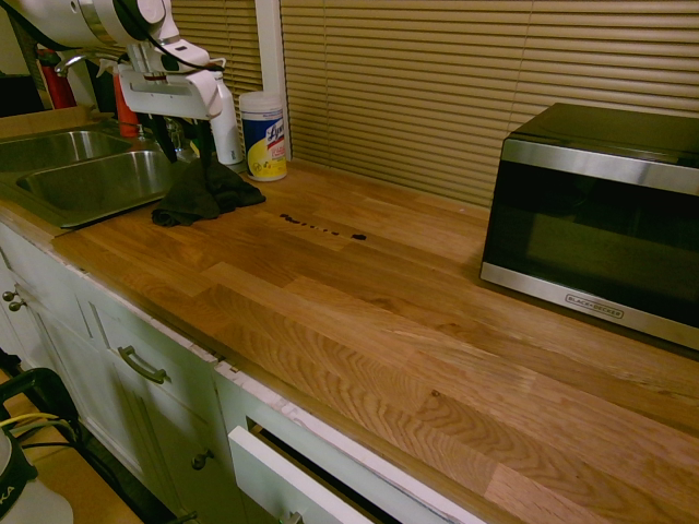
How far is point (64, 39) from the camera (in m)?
0.600
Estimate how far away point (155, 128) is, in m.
0.808
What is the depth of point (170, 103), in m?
0.745
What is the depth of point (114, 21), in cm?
57.4
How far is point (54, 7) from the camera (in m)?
0.566
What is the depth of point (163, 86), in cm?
73.5
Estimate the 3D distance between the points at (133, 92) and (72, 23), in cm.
19.4
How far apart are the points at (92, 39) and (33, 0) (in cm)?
7.2
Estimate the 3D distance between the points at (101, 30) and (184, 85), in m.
0.146
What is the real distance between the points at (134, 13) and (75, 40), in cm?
10.0
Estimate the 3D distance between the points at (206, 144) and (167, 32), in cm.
18.6
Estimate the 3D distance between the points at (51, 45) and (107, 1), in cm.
12.2
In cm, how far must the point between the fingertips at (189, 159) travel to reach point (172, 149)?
4.3
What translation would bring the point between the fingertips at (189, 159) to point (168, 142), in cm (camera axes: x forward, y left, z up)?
-0.4, 3.8, 3.3
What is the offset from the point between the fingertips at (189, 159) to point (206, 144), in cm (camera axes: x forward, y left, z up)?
-4.1, -4.7, 1.8
